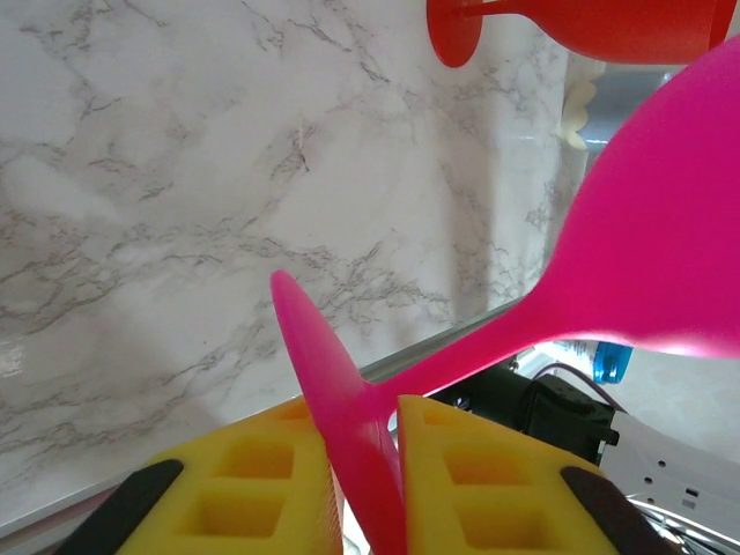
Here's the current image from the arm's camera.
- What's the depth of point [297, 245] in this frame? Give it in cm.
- about 27.5 cm
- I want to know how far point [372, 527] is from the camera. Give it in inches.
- about 3.0 in
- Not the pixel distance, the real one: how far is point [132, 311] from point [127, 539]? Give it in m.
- about 0.180 m
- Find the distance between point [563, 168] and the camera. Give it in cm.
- about 57.3 cm
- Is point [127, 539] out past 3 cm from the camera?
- yes
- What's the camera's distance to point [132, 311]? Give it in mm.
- about 209 mm
